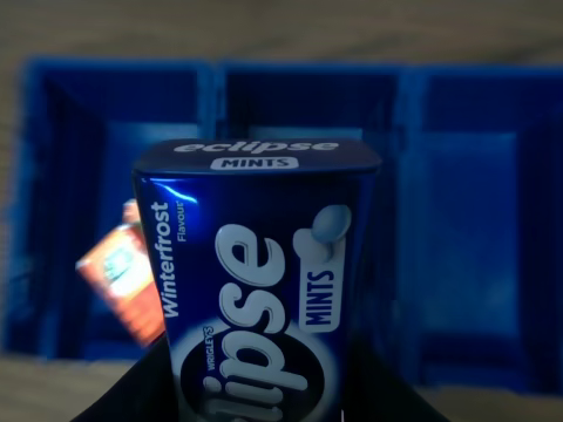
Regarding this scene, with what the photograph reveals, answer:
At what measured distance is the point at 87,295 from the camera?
24.1 cm

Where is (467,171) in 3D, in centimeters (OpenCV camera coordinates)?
(12.8, -2.7, 26.8)

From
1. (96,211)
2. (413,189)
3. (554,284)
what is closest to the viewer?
(413,189)

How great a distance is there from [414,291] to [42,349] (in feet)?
0.65

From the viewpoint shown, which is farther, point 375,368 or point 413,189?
point 413,189

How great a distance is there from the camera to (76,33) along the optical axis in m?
0.29

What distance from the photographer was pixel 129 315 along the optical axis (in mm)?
219

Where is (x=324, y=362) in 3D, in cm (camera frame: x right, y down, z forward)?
(0.7, 2.5, 6.3)

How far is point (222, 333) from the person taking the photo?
6.1 centimetres

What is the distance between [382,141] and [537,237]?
4.62 inches

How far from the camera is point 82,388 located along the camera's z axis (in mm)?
258

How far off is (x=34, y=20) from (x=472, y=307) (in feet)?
1.26

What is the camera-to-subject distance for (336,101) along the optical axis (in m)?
0.23

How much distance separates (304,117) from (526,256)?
6.63 inches

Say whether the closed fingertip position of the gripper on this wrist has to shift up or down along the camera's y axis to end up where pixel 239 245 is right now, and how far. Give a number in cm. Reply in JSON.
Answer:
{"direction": "up", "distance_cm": 2.6}

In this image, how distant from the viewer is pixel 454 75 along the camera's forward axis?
0.20 meters

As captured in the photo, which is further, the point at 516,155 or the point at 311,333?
the point at 516,155

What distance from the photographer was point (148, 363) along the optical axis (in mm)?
65

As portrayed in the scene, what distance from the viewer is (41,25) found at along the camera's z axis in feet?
0.96

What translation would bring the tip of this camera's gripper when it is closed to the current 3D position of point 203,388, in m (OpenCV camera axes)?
(-0.011, -0.001, -0.035)

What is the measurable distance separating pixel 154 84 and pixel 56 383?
0.701ft

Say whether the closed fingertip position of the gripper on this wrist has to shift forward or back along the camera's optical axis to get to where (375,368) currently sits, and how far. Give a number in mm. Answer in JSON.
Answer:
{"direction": "back", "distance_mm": 34}

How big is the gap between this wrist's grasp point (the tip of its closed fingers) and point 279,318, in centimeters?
4.2

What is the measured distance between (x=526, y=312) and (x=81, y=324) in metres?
0.28

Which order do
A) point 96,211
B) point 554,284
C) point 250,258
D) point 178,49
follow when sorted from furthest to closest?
1. point 178,49
2. point 96,211
3. point 554,284
4. point 250,258

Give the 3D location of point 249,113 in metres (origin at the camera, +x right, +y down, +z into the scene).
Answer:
(-0.021, -0.064, 0.250)
